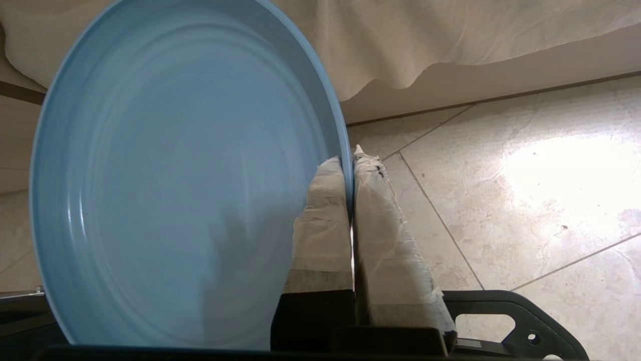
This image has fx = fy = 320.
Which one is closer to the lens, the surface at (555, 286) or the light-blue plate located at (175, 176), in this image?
I'd say the light-blue plate located at (175, 176).
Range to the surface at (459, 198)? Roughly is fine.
0.62m or so.
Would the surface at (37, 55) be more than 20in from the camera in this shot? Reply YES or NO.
NO.
